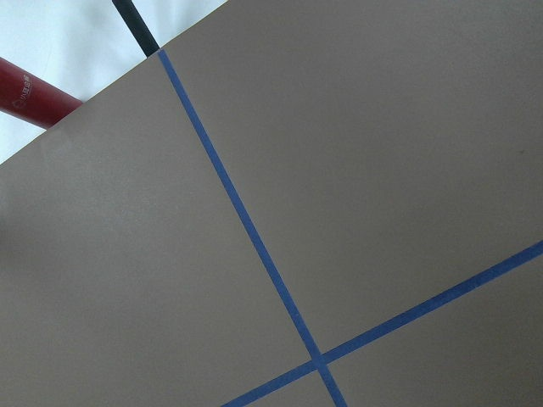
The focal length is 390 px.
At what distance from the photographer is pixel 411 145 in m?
0.382

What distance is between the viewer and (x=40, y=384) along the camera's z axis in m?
0.455

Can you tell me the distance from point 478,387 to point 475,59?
30.1 centimetres

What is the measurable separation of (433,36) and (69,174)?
43.8 cm

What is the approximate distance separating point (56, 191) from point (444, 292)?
0.450 metres

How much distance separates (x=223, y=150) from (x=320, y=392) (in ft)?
0.867

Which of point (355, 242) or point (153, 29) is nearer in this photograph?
point (355, 242)

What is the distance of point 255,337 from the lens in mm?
397

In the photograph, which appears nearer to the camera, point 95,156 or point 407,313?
point 407,313

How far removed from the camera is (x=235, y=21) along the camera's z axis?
451mm

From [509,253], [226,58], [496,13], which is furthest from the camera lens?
[226,58]

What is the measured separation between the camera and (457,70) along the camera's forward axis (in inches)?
14.96

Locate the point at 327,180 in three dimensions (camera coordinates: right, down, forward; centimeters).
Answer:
(5.6, -2.6, 39.9)

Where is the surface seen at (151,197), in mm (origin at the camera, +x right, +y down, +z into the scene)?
(-137, -10, 449)

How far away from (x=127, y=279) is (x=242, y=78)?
0.850ft

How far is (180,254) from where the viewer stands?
0.431 meters

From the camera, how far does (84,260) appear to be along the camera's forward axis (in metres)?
0.461

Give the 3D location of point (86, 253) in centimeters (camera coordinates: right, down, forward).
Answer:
(-21.6, 5.6, 46.1)

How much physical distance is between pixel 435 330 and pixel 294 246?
0.150 m

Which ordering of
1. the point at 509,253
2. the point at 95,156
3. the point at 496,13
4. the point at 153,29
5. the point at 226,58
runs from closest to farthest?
the point at 509,253 → the point at 496,13 → the point at 226,58 → the point at 95,156 → the point at 153,29

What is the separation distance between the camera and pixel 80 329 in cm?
45.1

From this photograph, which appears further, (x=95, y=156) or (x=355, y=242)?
(x=95, y=156)

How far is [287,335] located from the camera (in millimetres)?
389
